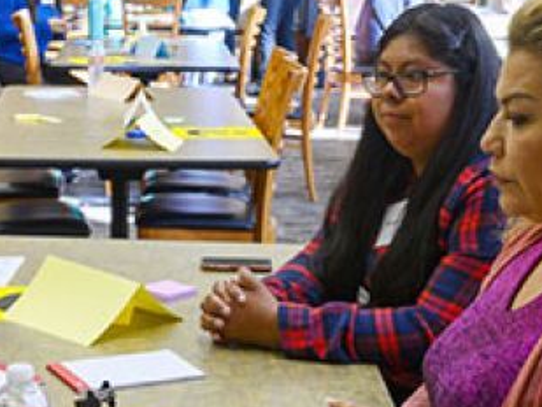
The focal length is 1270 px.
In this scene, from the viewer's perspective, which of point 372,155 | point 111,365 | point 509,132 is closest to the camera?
point 509,132

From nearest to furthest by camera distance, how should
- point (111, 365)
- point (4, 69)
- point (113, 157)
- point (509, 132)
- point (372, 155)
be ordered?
1. point (509, 132)
2. point (111, 365)
3. point (372, 155)
4. point (113, 157)
5. point (4, 69)

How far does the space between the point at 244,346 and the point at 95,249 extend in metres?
0.66

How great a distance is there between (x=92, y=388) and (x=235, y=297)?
0.99ft

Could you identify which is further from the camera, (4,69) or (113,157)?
(4,69)

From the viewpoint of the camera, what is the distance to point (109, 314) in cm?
207

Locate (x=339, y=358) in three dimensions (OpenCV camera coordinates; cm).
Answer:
(11, 24, 199)

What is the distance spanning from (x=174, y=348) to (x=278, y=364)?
17cm

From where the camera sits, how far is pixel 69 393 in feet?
5.90

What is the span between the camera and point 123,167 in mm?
3757

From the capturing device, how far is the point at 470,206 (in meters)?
2.05

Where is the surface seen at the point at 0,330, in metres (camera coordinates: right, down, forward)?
(-0.45, 0.21, 2.06)

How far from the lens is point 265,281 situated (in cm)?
232

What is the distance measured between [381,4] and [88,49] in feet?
10.1

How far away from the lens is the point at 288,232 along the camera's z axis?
19.0ft

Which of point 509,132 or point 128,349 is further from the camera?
point 128,349

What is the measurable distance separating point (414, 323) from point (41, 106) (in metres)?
2.97

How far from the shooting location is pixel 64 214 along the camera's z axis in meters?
4.10

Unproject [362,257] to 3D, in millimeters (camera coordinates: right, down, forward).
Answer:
(165, 99, 2353)

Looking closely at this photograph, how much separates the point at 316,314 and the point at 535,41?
70 cm

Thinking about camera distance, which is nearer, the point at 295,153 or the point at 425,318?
the point at 425,318

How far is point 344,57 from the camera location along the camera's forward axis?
28.5ft

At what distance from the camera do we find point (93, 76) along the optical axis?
5.09 metres
